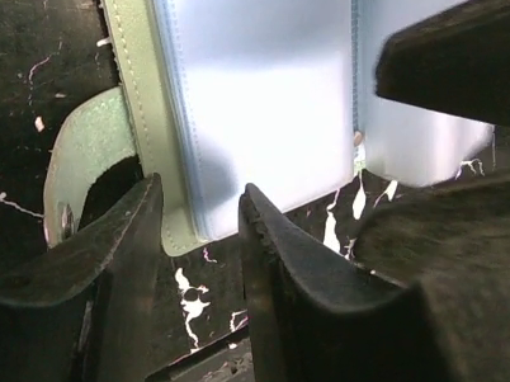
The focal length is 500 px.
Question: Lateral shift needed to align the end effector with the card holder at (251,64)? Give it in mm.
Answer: 15 millimeters to the right to line up with the card holder at (251,64).

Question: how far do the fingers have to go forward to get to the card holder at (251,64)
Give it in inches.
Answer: 1.0 inches from the fingertips.

